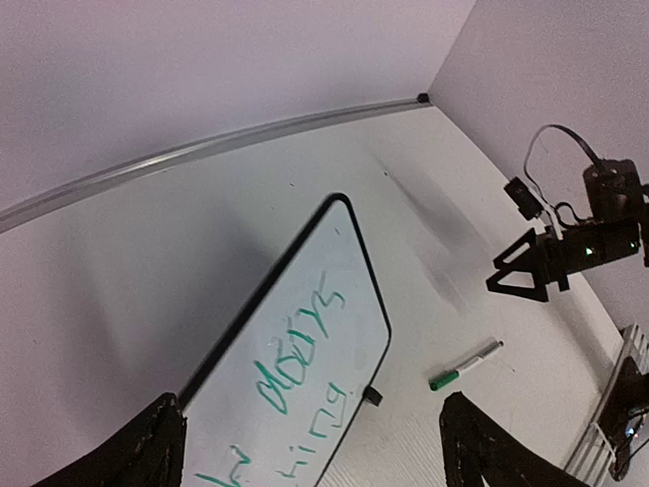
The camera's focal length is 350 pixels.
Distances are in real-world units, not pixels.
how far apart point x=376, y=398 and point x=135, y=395 25.3 centimetres.
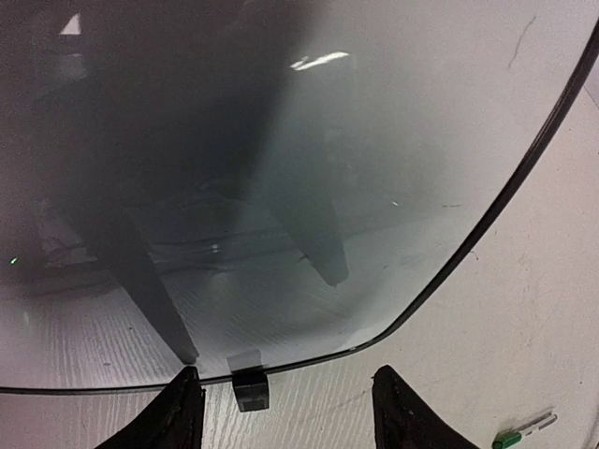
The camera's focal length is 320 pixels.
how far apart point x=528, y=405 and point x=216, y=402 30.8 centimetres.
